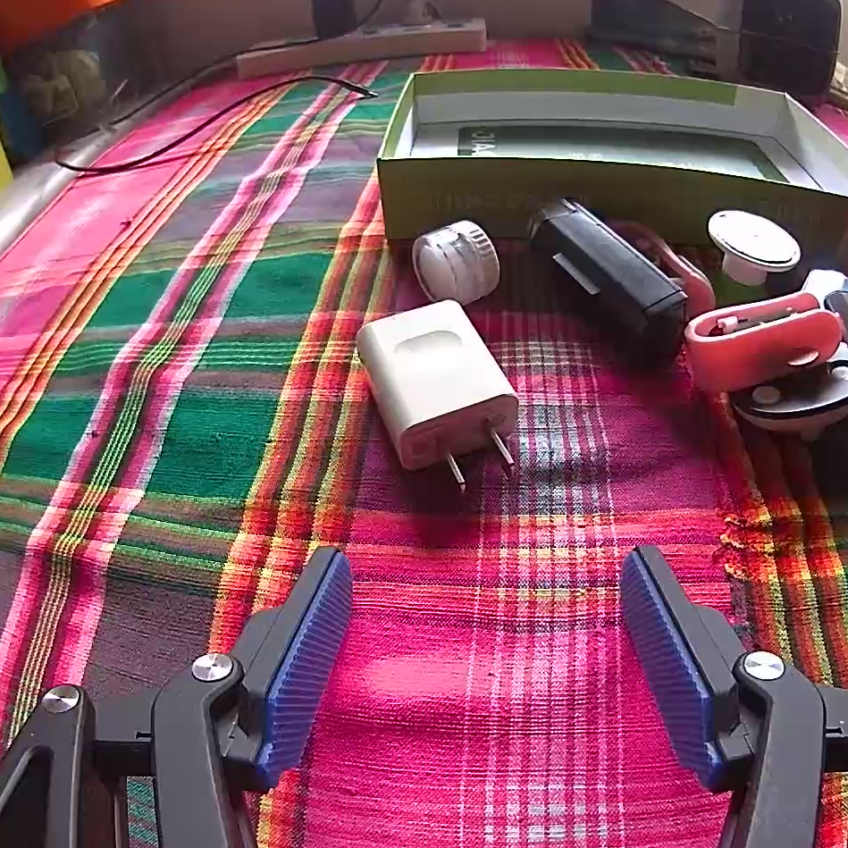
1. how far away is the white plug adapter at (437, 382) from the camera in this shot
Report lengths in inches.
It's roughly 5.4 inches from the lens.
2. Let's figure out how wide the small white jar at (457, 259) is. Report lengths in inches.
Somewhere near 1.1 inches.
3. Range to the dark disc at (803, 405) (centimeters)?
Its depth is about 13.2 centimeters.
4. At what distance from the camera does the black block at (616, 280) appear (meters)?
Estimated at 0.158 meters.
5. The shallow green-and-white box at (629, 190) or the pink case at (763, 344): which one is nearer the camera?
The pink case is closest.
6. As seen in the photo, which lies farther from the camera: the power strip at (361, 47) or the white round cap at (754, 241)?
That would be the power strip.
